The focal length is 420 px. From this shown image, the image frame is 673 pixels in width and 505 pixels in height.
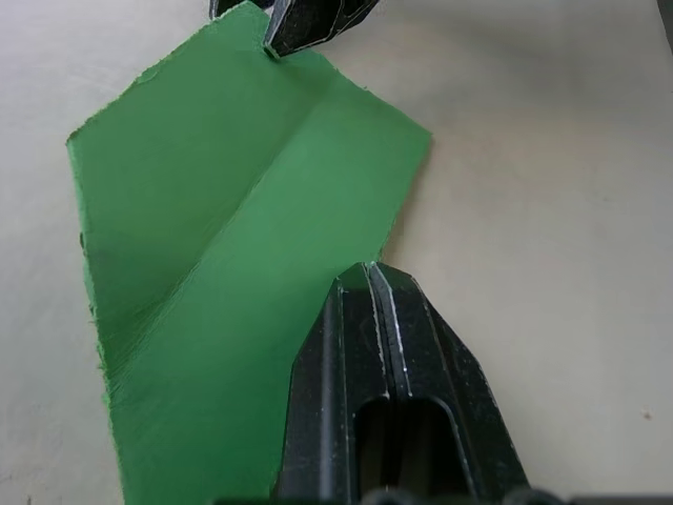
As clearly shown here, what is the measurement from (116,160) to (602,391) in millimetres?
140

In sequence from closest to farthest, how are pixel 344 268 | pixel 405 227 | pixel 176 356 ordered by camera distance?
pixel 176 356
pixel 344 268
pixel 405 227

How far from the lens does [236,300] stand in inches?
3.59

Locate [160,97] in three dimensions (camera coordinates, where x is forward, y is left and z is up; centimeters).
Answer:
(11.1, 4.8, 4.2)

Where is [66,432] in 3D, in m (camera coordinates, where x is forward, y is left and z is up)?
(0.083, 0.055, -0.037)

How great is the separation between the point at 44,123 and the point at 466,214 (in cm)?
12.9

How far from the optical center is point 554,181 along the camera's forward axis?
0.145 m

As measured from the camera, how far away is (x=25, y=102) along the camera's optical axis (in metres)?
0.122

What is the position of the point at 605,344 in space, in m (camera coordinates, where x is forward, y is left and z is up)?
(0.120, -0.079, -0.027)

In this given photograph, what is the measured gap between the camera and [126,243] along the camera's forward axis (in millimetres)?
90

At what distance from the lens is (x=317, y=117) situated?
13.2 centimetres

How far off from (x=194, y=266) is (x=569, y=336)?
10.6cm

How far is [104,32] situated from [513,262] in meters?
0.160

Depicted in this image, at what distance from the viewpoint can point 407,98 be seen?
0.152 metres

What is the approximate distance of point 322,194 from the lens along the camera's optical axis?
0.114 meters

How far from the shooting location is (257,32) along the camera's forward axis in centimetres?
13.2

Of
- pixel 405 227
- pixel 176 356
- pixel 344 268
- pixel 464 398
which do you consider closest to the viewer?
pixel 464 398

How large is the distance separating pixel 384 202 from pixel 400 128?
0.034 meters

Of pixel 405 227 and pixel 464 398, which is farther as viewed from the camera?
pixel 405 227

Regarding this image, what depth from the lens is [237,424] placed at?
3.02 inches

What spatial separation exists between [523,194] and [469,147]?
25 mm

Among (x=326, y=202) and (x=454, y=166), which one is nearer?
(x=326, y=202)

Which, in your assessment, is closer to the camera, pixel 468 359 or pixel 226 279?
pixel 468 359
